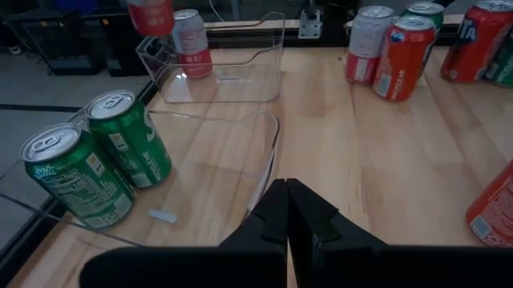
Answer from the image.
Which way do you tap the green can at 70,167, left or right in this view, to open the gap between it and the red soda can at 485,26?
left

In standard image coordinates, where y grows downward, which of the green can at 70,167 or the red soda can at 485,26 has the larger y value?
the green can

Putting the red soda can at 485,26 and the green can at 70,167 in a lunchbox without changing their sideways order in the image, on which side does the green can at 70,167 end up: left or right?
left

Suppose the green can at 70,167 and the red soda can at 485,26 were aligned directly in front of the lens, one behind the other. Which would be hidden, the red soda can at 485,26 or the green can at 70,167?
the red soda can

